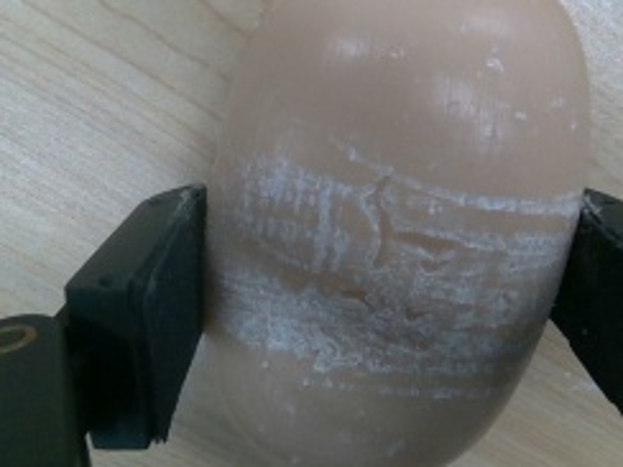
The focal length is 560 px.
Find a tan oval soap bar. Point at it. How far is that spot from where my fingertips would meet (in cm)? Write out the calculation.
Where the fingertips would meet: pixel (390, 238), depth ≈ 11.2 cm
Tan oval soap bar: pixel (397, 185), depth ≈ 7.0 cm
Forward = object depth − fingertip depth = 7.0 − 11.2 = -4.2 cm
Right of the fingertips ≈ -0.2 cm
Down from the fingertips ≈ -0.9 cm
Total distance = √(forward² + right² + down²) = √((-4.2)² + (-0.2)² + (-0.9)²) = 4.3 cm
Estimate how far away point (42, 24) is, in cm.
9.6
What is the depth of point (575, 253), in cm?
8.6
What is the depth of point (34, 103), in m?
0.101
